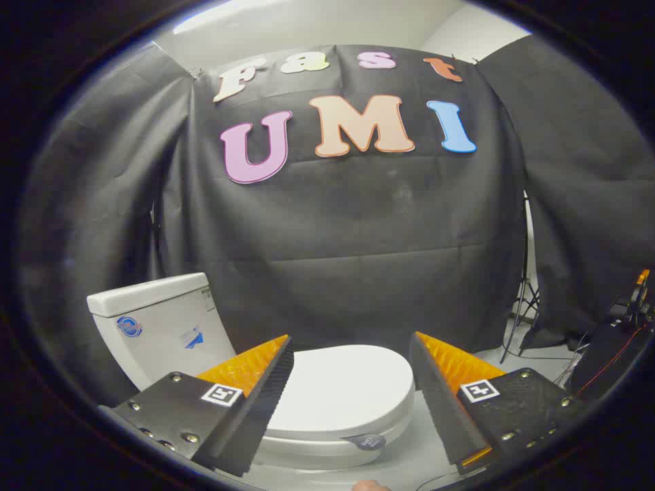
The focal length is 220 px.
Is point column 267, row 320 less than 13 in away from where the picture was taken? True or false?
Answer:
False
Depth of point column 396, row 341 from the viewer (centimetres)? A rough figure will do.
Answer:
Somewhere near 68 cm.
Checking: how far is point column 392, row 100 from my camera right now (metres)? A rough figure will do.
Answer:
I'd estimate 0.68 m.
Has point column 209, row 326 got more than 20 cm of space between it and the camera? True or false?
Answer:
True
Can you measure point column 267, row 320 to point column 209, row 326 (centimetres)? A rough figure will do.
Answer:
My estimate is 31 cm.
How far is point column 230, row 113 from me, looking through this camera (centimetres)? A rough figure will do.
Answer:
Looks like 78 cm.
